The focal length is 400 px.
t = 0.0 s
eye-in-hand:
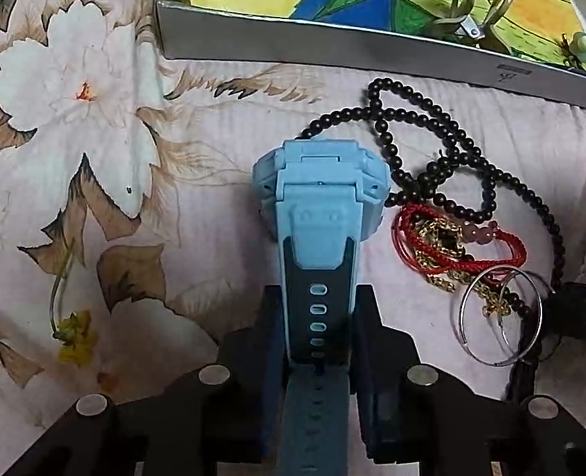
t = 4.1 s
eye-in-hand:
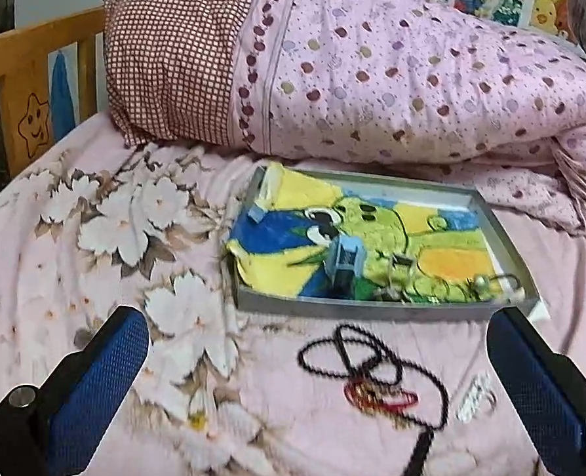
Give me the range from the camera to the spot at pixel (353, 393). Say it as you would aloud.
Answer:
thirteen inches
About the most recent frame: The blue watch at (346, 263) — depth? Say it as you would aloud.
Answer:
sixteen inches
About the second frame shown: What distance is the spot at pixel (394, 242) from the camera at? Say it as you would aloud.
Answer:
twenty-one inches
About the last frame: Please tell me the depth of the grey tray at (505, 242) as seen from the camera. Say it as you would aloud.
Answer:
twenty inches
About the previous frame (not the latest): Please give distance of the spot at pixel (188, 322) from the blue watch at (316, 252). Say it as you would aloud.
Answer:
two inches
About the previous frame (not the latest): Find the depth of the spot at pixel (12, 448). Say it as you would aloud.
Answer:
four inches
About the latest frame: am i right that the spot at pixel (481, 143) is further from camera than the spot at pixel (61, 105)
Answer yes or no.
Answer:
no
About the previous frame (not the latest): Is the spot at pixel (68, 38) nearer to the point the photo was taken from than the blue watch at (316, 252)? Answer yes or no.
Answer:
no
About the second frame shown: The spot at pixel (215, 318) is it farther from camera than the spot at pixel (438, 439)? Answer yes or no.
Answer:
yes
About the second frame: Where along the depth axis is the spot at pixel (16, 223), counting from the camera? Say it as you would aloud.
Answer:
sixteen inches
